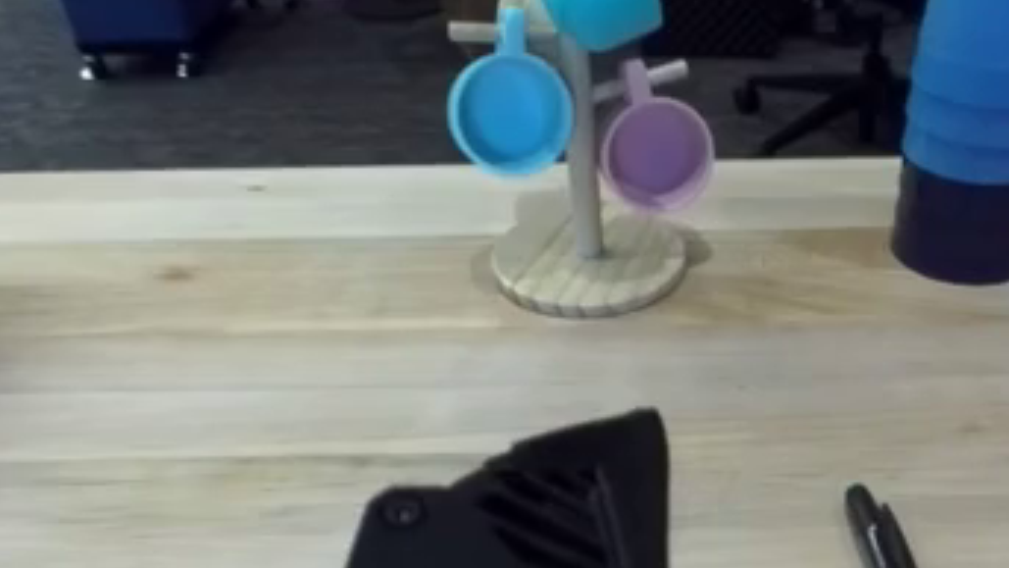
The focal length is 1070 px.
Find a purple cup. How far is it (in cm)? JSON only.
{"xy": [660, 145], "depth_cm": 53.2}
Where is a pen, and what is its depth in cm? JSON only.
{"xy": [869, 516], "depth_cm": 40.2}
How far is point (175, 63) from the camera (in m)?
3.26
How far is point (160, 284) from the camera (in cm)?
55.9
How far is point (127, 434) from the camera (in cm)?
46.1
